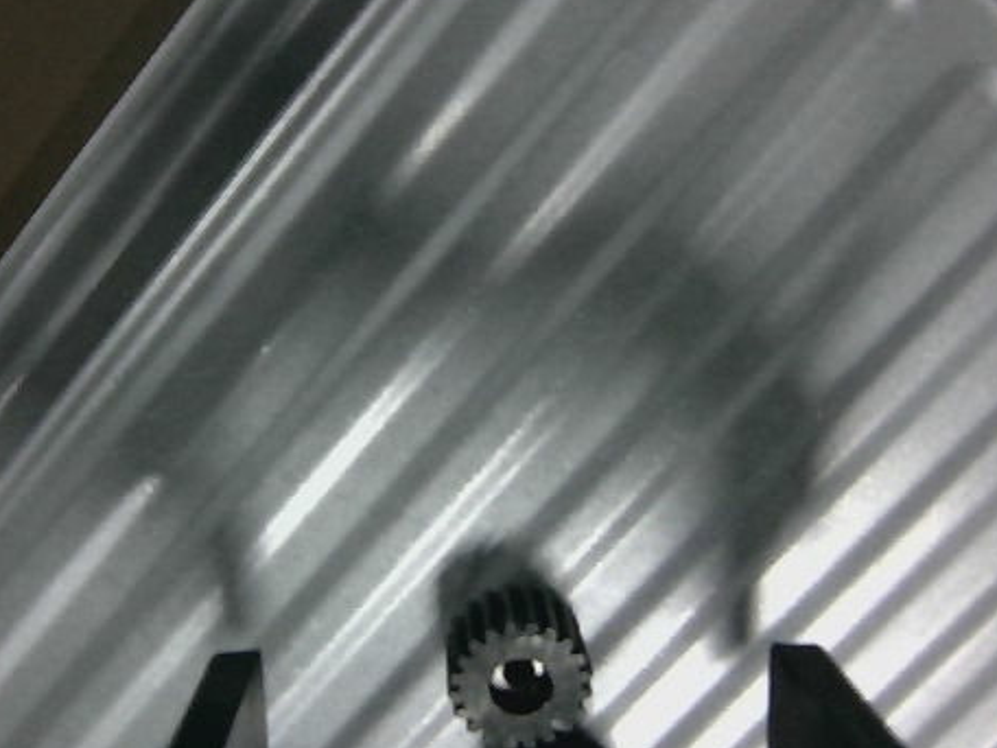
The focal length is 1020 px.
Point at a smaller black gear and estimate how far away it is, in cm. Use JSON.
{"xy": [517, 659], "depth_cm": 15.5}
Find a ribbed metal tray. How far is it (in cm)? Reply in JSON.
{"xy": [611, 200], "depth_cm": 14.8}
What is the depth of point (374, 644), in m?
0.163
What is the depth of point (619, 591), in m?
0.160
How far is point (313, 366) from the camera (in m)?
0.154
